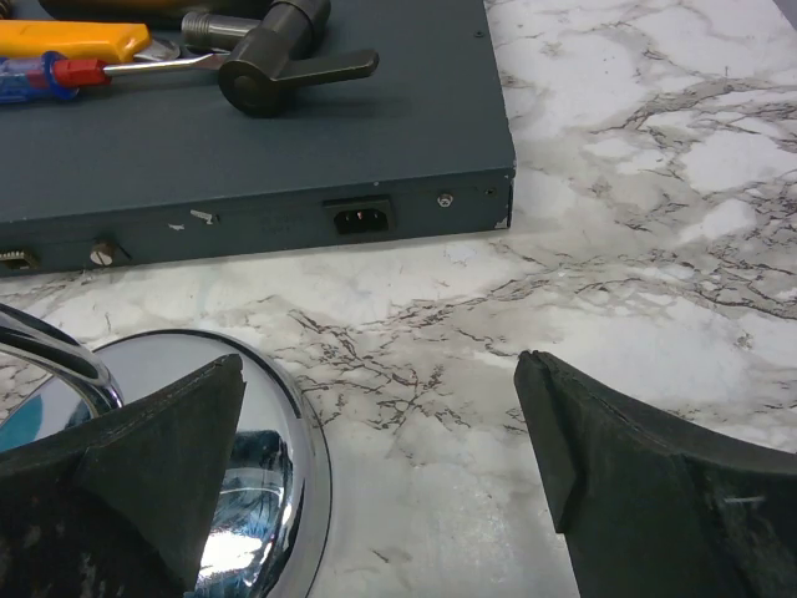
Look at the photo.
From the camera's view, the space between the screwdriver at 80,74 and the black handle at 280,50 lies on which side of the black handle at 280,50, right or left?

left

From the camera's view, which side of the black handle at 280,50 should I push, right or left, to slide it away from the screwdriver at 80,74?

left

